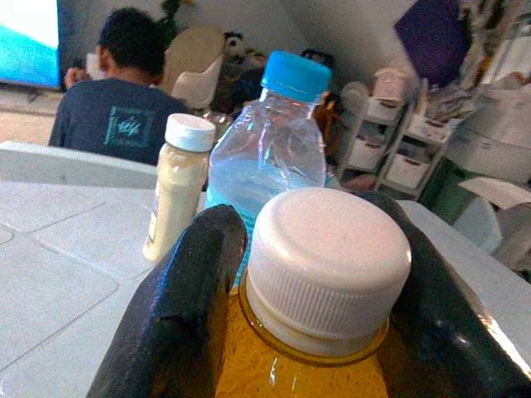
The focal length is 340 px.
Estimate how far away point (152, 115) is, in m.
0.83
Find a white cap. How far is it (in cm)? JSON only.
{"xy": [330, 257], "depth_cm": 5.6}
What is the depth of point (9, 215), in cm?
32.0
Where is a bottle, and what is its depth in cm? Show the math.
Position in the image: (183, 157)
Endpoints: (156, 185), (199, 194)
Span in pixels = sqrt((199 - 156)**2 + (194 - 185)**2) = 44 px
Actual span ~ 3.7 cm
Distance from the camera = focal length * actual span / span in pixels = 340 * 3.7 / 44 = 28.6 cm
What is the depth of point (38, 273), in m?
0.27
